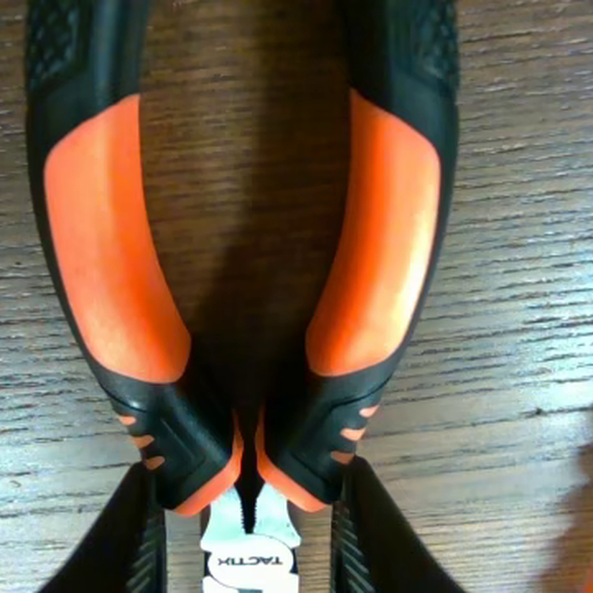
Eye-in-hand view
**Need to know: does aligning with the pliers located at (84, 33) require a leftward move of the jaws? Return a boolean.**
True

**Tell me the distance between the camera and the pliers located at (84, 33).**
Approximately 5.9 centimetres

